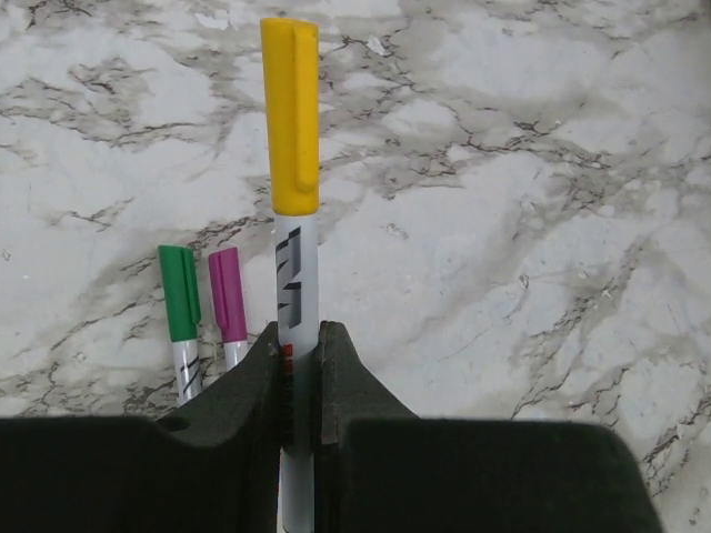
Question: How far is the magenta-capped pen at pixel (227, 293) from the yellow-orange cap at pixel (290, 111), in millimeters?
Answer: 124 mm.

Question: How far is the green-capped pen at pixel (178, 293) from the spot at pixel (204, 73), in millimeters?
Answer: 108 mm.

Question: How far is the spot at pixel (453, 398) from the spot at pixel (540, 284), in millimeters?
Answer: 83 mm.

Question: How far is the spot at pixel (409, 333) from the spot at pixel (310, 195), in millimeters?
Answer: 148 mm.

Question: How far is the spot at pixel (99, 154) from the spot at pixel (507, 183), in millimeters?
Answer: 210 mm.

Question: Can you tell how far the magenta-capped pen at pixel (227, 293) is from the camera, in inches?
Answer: 8.0 in.

